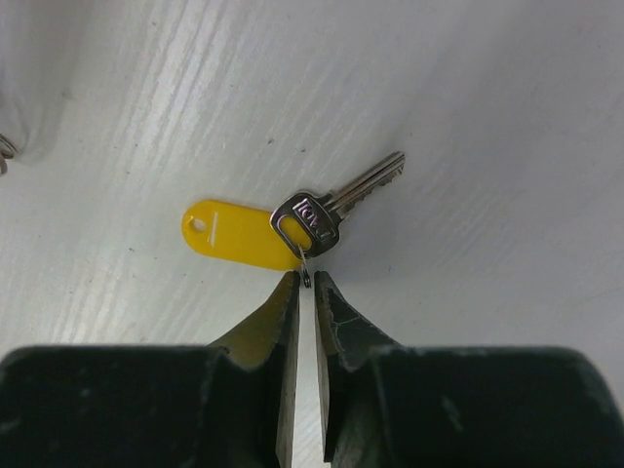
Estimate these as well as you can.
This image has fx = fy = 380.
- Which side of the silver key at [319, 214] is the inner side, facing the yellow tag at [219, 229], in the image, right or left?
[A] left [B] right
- [A]
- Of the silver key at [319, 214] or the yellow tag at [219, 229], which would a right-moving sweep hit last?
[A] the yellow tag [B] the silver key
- [B]
